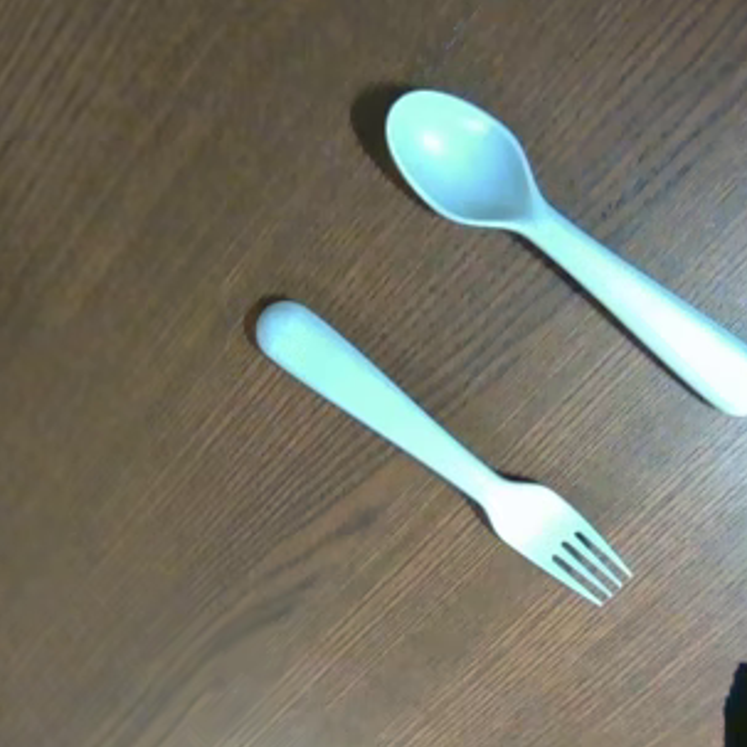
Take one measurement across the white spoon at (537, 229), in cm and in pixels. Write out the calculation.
Physical size ~ 15.7 cm
Endpoints: (398, 105), (746, 414)
Apparent size = sqrt((746 - 398)**2 + (414 - 105)**2) = 465 px
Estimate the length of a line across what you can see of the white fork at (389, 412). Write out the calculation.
Physical size ~ 16.7 cm
Endpoints: (262, 316), (620, 585)
Apparent size = sqrt((620 - 262)**2 + (585 - 316)**2) = 448 px
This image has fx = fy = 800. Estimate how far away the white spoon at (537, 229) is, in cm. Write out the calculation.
Depth = focal length * physical size / apparent size = 800 * 15.7 / 465 = 27.0 cm
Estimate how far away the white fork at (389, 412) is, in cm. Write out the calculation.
Depth = focal length * physical size / apparent size = 800 * 16.7 / 448 = 29.8 cm
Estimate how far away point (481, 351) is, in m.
0.28
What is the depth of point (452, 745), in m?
0.33
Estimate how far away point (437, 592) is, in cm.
30.9
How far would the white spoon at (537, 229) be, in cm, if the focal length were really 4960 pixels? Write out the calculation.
Depth = focal length * physical size / apparent size = 4960 * 15.7 / 465 = 167.5 cm
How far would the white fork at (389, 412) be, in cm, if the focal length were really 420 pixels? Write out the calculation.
Depth = focal length * physical size / apparent size = 420 * 16.7 / 448 = 15.7 cm
